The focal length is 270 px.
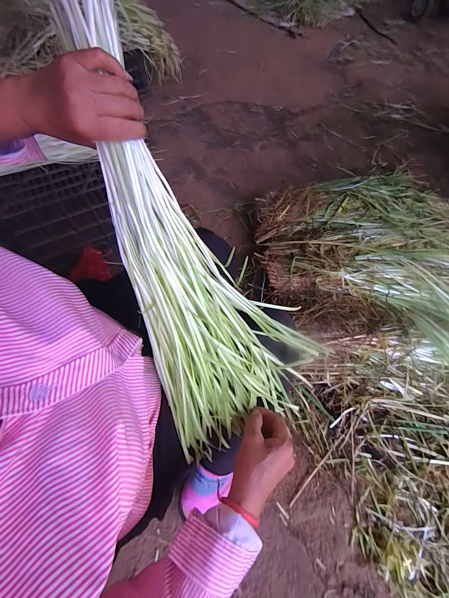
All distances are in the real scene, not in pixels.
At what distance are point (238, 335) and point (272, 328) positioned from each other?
62 millimetres

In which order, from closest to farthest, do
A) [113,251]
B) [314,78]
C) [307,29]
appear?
[113,251] → [314,78] → [307,29]

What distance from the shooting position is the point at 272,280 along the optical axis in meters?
0.737

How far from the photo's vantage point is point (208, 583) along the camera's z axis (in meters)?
0.296

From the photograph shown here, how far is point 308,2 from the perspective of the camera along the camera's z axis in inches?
62.24

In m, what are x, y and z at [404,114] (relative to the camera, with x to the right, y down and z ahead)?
(0.879, -0.904, 1.153)

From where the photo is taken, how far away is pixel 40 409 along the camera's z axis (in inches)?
9.03

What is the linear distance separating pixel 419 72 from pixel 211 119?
115.7 cm

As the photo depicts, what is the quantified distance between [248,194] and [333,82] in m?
0.935

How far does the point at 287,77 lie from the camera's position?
1.365 m

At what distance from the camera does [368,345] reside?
636 millimetres

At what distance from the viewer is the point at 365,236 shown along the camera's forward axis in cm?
72.1

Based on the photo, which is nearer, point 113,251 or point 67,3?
point 67,3

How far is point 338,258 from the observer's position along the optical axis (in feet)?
2.309

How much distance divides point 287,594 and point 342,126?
1.559 metres

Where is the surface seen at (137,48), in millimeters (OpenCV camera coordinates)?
(-380, -1114, 1063)

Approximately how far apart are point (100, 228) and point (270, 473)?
746 mm

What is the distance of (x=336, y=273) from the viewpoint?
26.44 inches

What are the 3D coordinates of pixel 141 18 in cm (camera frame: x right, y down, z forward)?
(-35.7, -122.6, 103.0)

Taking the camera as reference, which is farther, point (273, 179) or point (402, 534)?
point (273, 179)

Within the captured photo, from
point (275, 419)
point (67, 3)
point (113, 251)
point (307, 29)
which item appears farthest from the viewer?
point (307, 29)

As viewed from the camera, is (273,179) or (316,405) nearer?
(316,405)

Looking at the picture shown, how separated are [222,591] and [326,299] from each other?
0.558m
